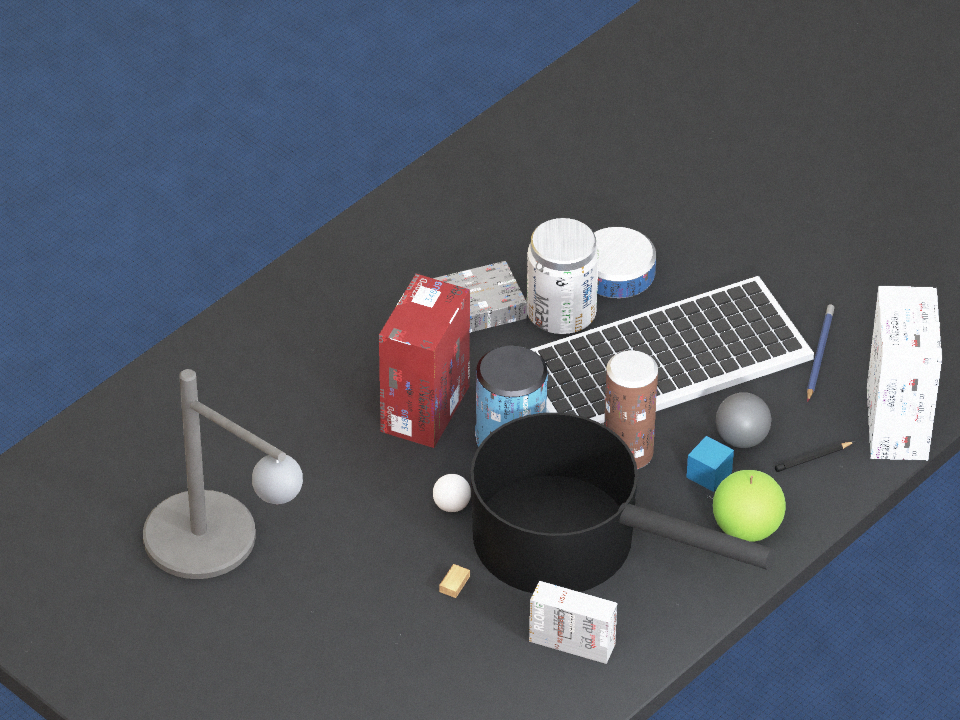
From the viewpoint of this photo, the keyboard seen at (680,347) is 13.2 ft away.
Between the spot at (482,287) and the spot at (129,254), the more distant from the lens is the spot at (129,254).
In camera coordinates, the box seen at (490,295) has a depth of 13.3 ft.
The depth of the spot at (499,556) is 12.4 ft.
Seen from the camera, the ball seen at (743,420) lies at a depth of 12.8 ft.
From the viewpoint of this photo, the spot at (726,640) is 12.3 ft away.
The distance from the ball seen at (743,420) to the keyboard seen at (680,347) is 0.5 ft.
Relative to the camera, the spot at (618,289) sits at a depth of 13.4 ft.
